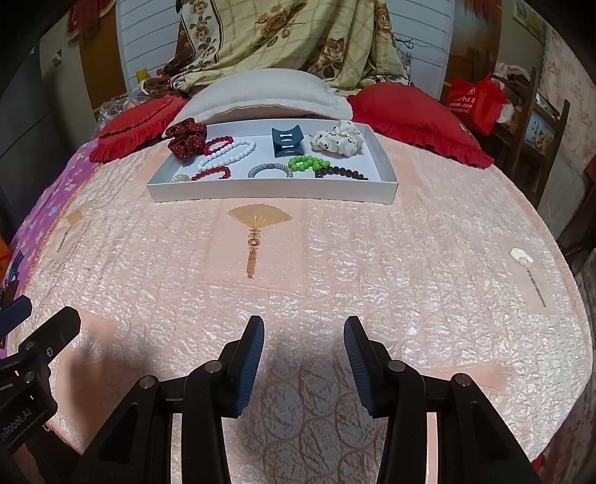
- est. distance pixel (x=230, y=152) to pixel (x=116, y=214) (millimetres): 221
- est. distance pixel (x=275, y=116) to pixel (x=418, y=163) (millimetres): 303
- est. distance pixel (x=289, y=439) to pixel (x=478, y=305) (millimetres): 219
- pixel (x=317, y=139) z distance from camera (millimetres): 327
